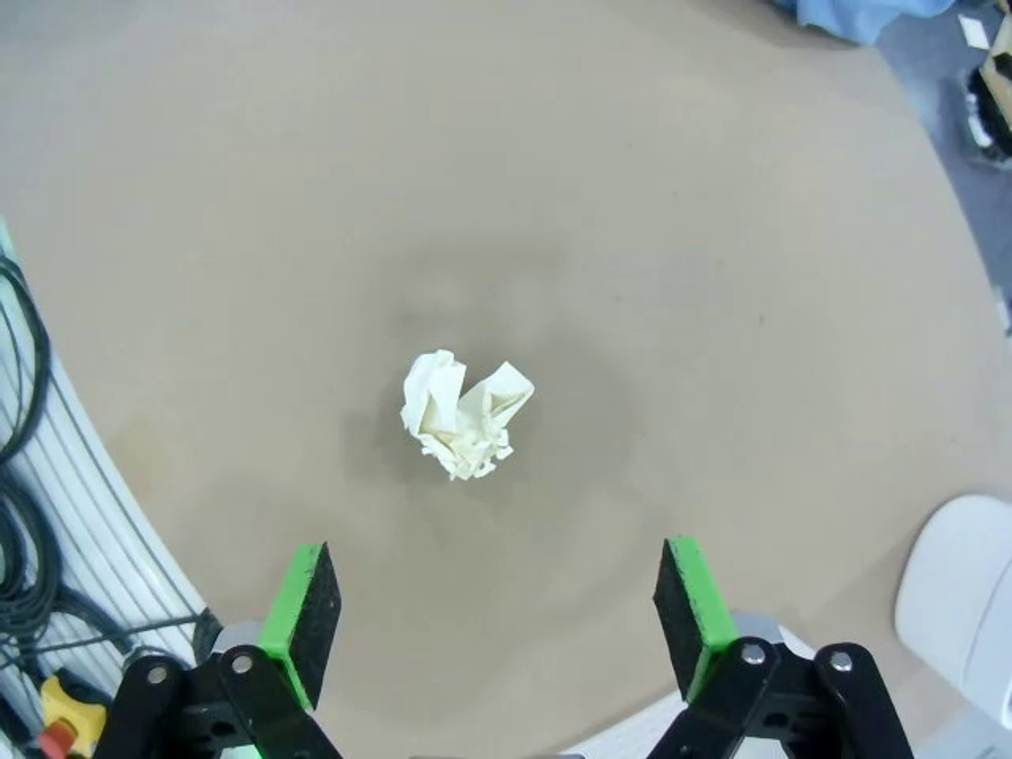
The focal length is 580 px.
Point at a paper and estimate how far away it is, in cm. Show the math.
Location: (459, 430)
Edges: (406, 394), (507, 431)
Apparent span = sqrt((507 - 406)**2 + (431 - 394)**2) = 108 px
Real span ~ 5.9 cm
Depth = focal length * real span / apparent span = 580 * 5.9 / 108 = 31.7 cm
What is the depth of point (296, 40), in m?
0.28
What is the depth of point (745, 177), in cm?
30.5
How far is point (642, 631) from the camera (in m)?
0.34
